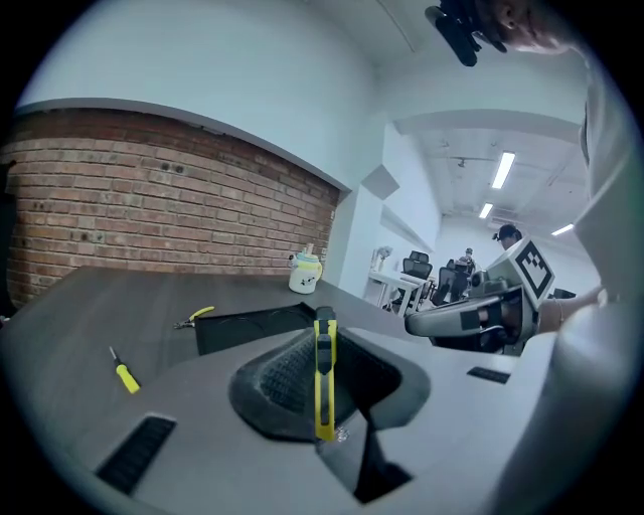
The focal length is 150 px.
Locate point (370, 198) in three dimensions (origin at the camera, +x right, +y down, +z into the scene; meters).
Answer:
(0.395, -0.471, 1.174)

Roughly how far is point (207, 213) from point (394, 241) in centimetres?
229.2

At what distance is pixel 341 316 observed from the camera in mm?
499

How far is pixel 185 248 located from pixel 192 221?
0.13 metres

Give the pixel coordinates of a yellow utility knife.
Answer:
(325, 387)

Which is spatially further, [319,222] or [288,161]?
[319,222]

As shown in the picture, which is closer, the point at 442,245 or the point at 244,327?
the point at 244,327

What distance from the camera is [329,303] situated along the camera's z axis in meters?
0.59

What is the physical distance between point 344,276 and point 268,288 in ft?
2.25

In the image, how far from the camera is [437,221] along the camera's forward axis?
370.9 centimetres

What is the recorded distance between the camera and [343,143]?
940mm

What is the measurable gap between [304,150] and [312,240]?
604 millimetres

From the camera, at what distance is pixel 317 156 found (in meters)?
0.82

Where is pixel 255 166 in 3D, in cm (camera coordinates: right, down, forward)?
(-36.8, -48.7, 71.7)

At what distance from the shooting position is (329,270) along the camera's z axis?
1.21m

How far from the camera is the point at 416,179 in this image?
2.04 meters

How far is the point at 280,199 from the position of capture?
869 mm

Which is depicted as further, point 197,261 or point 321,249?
point 321,249
